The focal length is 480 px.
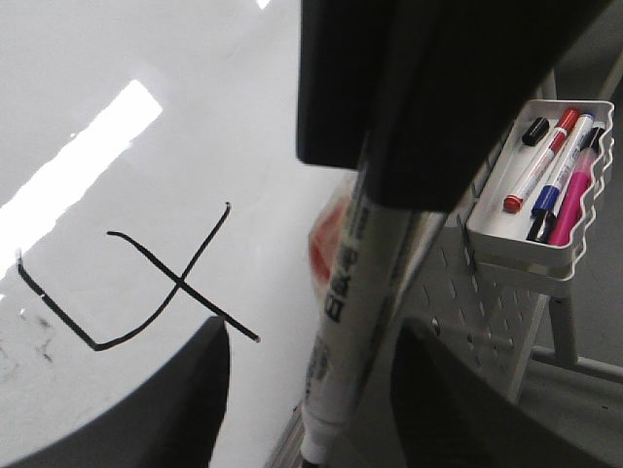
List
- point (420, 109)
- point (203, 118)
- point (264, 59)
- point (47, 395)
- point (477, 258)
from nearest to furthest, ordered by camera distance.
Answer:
1. point (420, 109)
2. point (47, 395)
3. point (203, 118)
4. point (264, 59)
5. point (477, 258)

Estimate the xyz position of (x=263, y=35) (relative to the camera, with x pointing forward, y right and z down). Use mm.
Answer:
(282, -28, -104)

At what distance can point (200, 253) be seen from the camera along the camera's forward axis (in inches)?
8.54

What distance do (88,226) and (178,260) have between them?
0.041 m

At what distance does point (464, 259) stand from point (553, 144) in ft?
0.516

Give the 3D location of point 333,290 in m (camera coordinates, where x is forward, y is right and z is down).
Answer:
(0.108, 0.005, 0.017)

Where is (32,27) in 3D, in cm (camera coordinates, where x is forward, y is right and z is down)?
(23.9, -13.8, -9.2)

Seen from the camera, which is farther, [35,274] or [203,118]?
[203,118]

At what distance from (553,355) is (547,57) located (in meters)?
1.014

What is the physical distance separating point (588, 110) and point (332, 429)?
0.508 m

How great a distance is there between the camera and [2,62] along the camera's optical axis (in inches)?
8.95

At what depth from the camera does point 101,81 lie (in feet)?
0.783

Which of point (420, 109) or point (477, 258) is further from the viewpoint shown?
point (477, 258)

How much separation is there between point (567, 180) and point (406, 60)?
446mm

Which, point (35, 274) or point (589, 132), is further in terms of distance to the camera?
point (589, 132)

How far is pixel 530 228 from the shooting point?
0.436 metres

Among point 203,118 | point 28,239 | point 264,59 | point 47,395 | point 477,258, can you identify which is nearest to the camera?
point 47,395

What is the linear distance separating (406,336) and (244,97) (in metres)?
0.189

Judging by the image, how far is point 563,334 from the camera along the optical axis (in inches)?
34.44

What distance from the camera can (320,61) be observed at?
0.088 m

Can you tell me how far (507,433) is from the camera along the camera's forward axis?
7.0 cm

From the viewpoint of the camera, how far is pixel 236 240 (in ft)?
0.737

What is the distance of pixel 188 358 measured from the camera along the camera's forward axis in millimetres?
90
